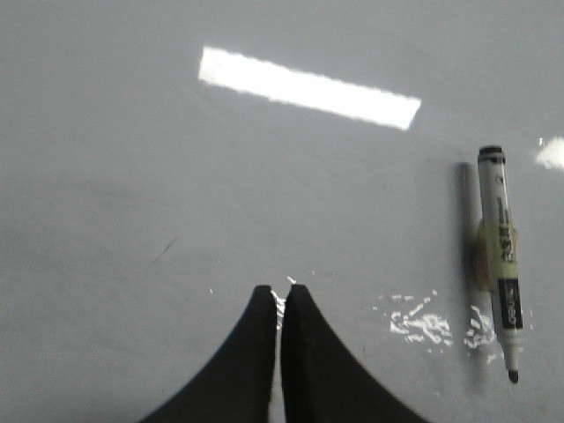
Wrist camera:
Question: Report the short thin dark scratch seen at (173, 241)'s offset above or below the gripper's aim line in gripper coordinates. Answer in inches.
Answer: 1.1 in down

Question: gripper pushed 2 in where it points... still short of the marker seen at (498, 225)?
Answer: Yep

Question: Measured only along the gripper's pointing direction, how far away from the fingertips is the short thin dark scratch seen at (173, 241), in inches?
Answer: 4.0 in

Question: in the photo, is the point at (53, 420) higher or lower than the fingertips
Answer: Lower

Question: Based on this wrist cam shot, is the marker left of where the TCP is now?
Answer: Nope

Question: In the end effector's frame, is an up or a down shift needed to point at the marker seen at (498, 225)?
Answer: Down

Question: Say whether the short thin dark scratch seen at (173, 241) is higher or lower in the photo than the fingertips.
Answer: Higher

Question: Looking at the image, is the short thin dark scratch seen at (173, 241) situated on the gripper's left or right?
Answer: Left

